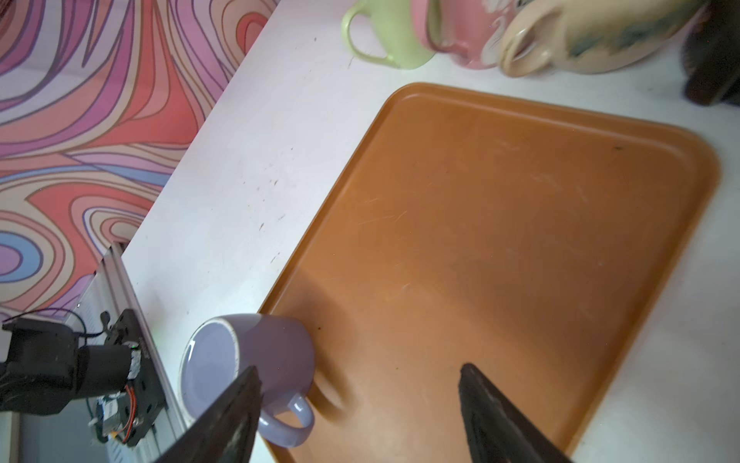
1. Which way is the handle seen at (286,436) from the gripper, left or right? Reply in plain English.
Left, judging by the image.
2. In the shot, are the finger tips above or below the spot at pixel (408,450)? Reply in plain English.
The finger tips appear above the spot at pixel (408,450) in the shot.
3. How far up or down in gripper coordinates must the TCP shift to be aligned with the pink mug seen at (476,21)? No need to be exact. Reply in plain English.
It's 0.14 m up in the gripper's frame.
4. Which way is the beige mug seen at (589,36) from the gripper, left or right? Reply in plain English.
Right, judging by the image.
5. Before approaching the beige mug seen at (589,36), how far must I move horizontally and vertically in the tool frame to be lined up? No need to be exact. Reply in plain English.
Go 0.17 m right and 0.12 m up.
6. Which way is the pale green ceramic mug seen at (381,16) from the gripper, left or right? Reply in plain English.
Right, judging by the image.
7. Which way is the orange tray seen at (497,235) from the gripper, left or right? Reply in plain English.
Right, judging by the image.
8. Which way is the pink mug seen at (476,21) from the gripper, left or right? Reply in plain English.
Right, judging by the image.
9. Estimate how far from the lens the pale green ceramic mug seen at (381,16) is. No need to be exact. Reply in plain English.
Looks like 0.26 m.
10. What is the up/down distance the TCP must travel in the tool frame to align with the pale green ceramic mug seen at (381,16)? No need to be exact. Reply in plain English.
I'd say 0.15 m up.
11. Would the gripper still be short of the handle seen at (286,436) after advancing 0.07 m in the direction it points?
no
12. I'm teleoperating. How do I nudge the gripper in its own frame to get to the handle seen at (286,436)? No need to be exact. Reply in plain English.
You'd move 0.05 m left, 0.13 m down and 0.05 m forward.
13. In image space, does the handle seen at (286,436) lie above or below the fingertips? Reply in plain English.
In the frame, the handle seen at (286,436) is below the fingertips.
